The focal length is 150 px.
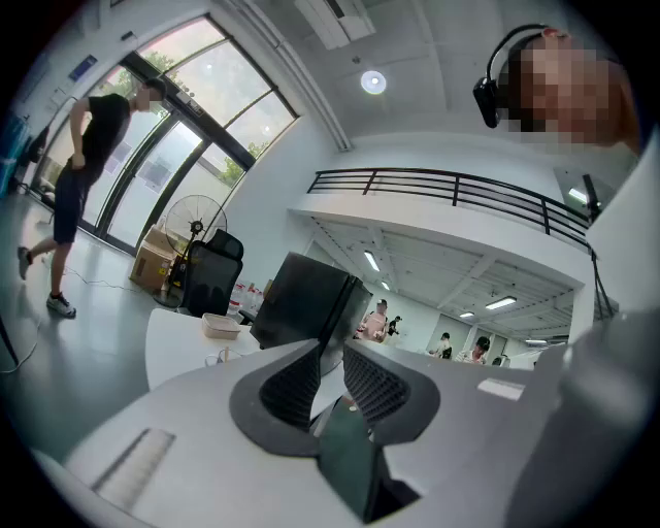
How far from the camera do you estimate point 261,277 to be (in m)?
3.352

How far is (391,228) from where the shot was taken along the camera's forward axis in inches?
88.93

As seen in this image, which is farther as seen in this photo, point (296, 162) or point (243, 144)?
point (296, 162)

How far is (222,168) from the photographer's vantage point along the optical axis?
230.1 cm

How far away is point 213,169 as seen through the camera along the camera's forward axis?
2.196 metres

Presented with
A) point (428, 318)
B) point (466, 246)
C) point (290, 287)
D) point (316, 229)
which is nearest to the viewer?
point (290, 287)

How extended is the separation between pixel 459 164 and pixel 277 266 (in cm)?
437.3

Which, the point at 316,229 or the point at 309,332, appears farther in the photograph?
the point at 316,229

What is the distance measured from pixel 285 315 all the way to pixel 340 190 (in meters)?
3.066

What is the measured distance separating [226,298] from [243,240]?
6.574 feet

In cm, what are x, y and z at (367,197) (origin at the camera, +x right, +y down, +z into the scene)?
(63.8, -111.0, 246.1)

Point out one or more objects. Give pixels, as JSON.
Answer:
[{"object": "cup", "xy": [219, 357]}]

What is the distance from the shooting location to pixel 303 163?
129.81 inches

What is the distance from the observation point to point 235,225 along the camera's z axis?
103.37 inches

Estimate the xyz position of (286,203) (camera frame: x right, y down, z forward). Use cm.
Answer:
(-97.6, -134.7, 330.7)

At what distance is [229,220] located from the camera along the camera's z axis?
8.233 ft

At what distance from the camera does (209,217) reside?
1.713 metres

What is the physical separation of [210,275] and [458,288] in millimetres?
4534
